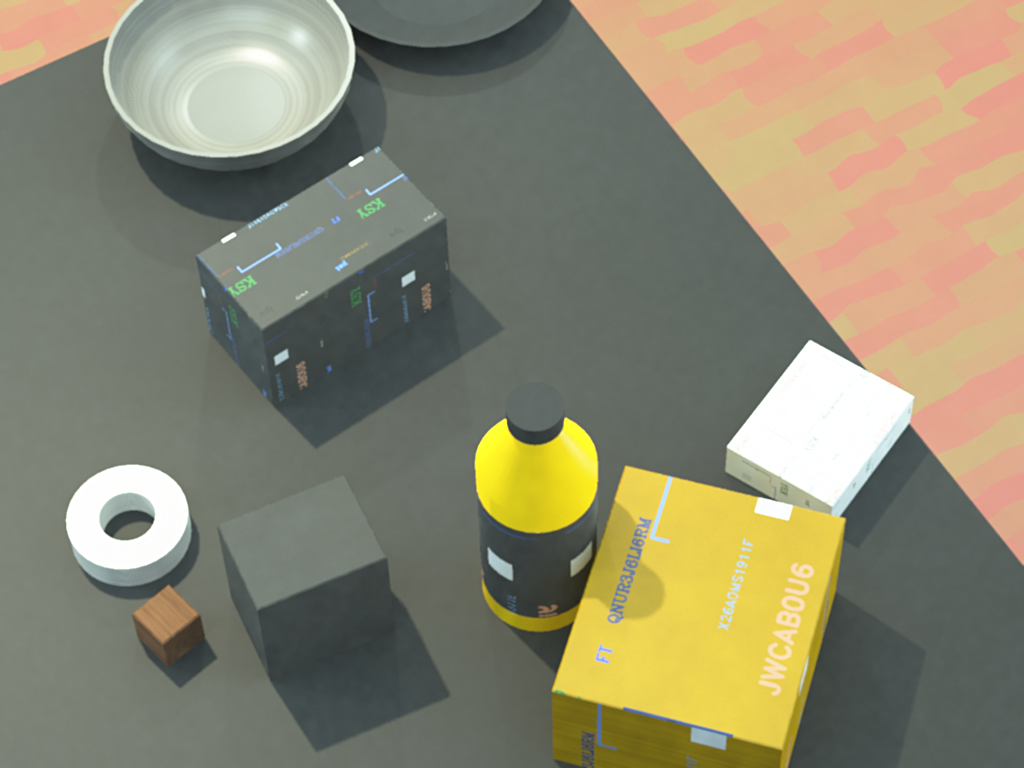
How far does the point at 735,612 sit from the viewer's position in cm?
153.3

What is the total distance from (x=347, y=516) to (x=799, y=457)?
26.1 centimetres

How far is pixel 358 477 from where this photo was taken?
1.676 metres

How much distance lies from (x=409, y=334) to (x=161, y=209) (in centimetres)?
17.9

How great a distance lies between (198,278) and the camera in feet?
5.762

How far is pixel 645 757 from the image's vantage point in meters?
1.540

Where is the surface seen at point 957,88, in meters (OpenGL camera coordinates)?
(0.434, 0.288, -2.874)

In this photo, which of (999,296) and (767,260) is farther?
(999,296)

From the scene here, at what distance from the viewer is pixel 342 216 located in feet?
5.522

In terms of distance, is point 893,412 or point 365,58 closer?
point 893,412

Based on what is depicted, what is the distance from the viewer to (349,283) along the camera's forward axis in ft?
5.460

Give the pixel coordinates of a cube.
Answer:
(168,625)

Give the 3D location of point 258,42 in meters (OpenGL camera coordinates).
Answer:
(-0.159, 0.214, -1.847)

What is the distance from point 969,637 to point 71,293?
56.4 centimetres

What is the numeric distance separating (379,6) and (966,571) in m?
0.533

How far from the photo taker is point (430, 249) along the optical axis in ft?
5.559

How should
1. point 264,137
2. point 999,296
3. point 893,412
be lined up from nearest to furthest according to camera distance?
point 893,412 → point 264,137 → point 999,296

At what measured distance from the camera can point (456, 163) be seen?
1.801 m

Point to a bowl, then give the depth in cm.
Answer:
(229,77), 183.8 cm
